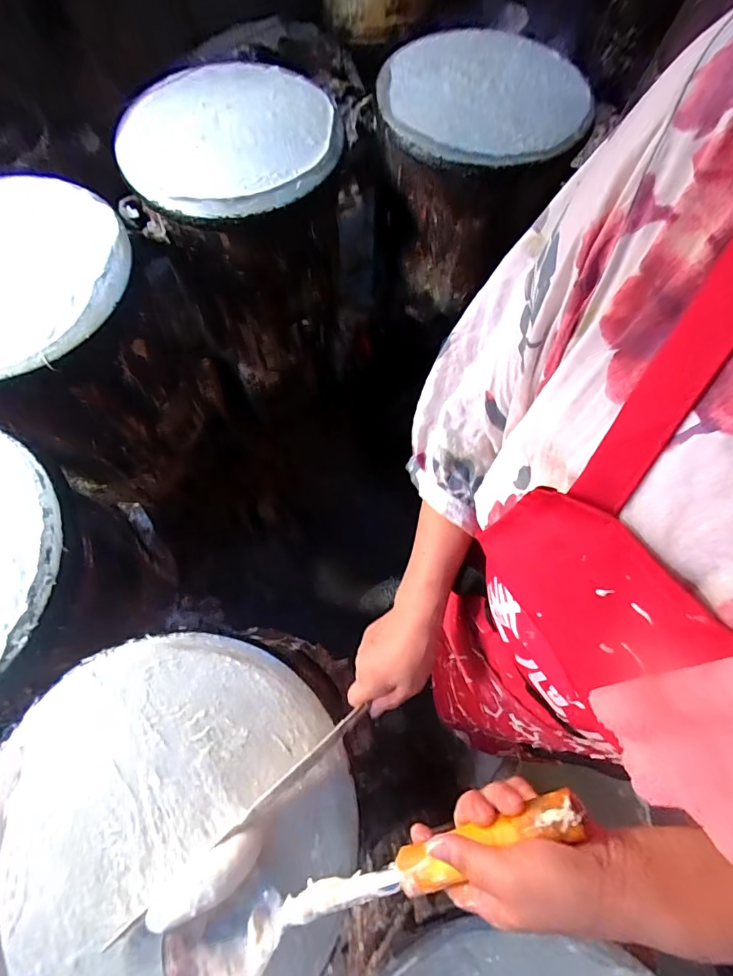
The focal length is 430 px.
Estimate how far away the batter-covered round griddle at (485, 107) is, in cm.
79.6
